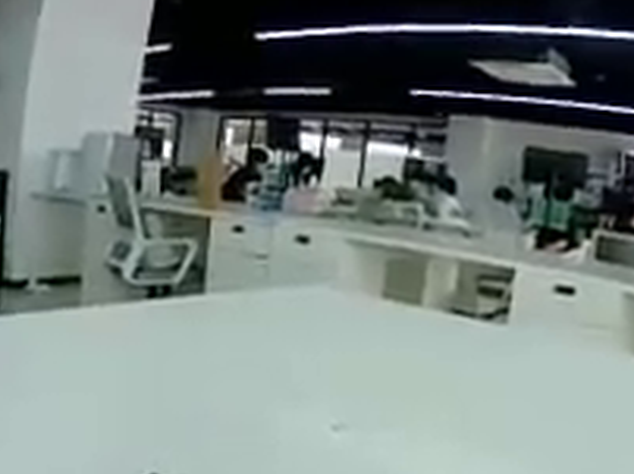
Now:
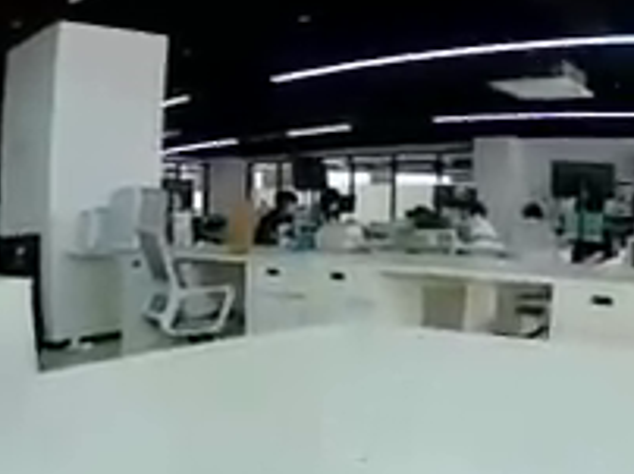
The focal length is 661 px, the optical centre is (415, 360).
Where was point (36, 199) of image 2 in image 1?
[7, 135]
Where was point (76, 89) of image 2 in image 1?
[60, 28]
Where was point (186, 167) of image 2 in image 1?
[160, 116]
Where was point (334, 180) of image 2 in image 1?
[306, 142]
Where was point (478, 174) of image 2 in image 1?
[450, 150]
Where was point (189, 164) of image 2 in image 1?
[163, 113]
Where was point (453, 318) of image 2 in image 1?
[413, 292]
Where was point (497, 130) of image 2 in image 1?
[474, 109]
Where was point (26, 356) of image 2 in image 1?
out of view
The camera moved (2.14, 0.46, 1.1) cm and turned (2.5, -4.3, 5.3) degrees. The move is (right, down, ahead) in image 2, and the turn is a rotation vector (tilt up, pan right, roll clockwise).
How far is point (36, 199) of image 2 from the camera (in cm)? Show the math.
In image 1: (7, 135)
Lens distortion: too large to triangulate
Estimated depth ≈ 431.4 cm
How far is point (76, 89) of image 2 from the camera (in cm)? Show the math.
In image 1: (60, 28)
Lens distortion: too large to triangulate
Estimated depth ≈ 425.3 cm
